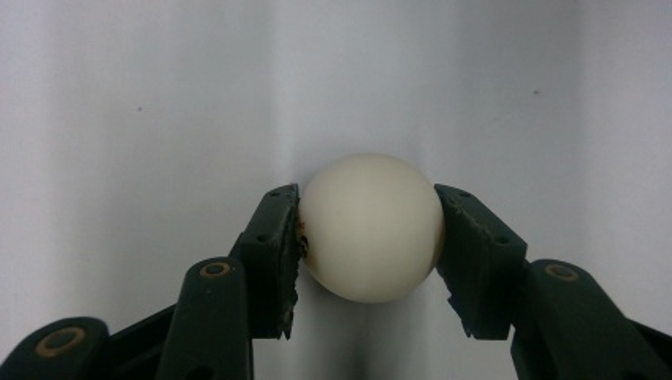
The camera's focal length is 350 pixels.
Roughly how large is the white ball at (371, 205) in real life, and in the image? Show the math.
True span ≈ 3.4 cm
Edges: (371, 154), (371, 301)
Apparent span = 301 - 154 = 147 px
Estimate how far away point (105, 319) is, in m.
0.12
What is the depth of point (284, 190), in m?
0.09
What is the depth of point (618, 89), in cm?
11.8
